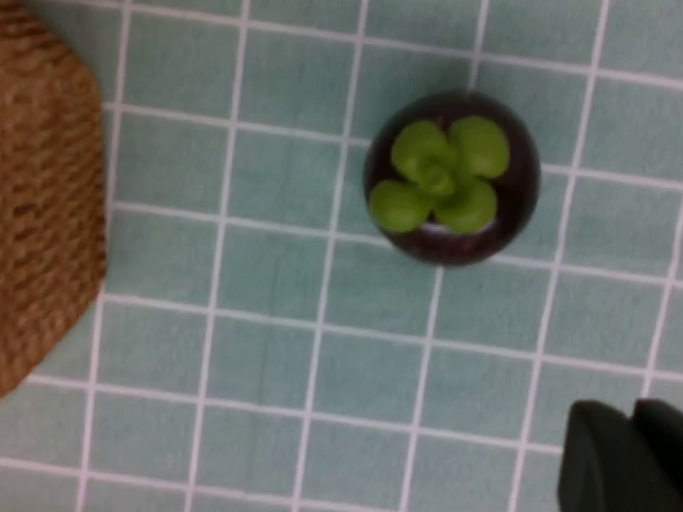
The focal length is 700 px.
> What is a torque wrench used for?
A torque wrench is used to tighten a bolt or nut to a set amount of torque.
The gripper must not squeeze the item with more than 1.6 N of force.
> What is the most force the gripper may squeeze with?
The gripper may squeeze with at most 1.6 N.
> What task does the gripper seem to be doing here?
It seems to be getting ready to pick up the dark round fruit, perhaps to put it in the woven basket.
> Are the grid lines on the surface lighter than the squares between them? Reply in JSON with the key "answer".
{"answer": "yes"}
> Estimate the camera's range to the spot at pixel (67, 470).
I'd estimate 32.0 cm.
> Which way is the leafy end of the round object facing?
Up, toward the camera
